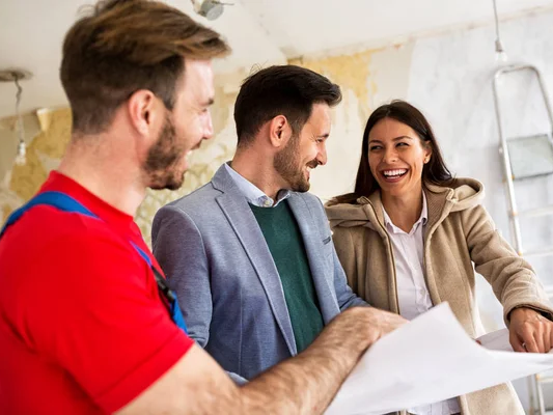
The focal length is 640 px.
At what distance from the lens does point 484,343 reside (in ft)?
5.22

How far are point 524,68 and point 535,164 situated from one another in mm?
694

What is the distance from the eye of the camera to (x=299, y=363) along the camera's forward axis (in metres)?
0.93

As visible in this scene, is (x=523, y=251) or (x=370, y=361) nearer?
(x=370, y=361)

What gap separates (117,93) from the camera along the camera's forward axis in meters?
0.90

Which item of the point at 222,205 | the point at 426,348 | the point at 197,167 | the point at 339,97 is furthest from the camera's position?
the point at 197,167

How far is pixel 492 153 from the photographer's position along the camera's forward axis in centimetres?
436

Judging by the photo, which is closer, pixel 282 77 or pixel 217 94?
pixel 282 77

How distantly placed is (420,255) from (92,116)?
54.3 inches

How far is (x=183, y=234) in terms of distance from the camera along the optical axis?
138 centimetres

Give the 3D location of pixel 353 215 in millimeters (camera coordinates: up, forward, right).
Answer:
(-25, 2063, 247)

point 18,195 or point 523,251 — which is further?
point 18,195

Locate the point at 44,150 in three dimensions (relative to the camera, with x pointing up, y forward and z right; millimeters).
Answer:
(458, 5237, -1881)

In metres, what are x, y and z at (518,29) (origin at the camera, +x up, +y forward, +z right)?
(1.21, 4.33, 1.64)

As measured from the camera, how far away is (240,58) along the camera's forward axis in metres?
4.72

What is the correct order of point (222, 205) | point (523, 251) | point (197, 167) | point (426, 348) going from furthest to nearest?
point (197, 167), point (523, 251), point (222, 205), point (426, 348)

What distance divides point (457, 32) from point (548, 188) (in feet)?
4.07

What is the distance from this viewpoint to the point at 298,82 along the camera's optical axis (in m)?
1.71

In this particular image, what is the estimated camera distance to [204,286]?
1347mm

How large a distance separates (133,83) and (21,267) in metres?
0.31

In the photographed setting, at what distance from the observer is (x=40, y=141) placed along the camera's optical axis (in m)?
5.25

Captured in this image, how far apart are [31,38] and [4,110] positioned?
5.43 feet

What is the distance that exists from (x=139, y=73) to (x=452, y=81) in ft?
12.7
